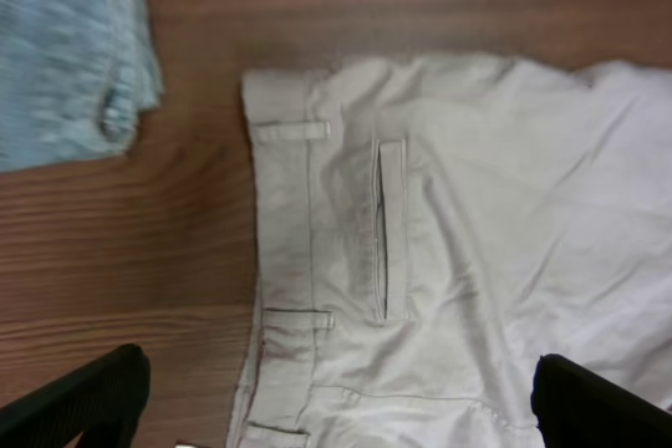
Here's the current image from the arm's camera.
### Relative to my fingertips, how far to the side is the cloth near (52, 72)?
left 17.2 centimetres

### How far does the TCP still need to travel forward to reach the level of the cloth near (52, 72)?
about 18.0 centimetres

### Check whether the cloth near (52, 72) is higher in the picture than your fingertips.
yes

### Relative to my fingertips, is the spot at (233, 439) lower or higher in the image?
lower

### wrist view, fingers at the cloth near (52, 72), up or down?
up

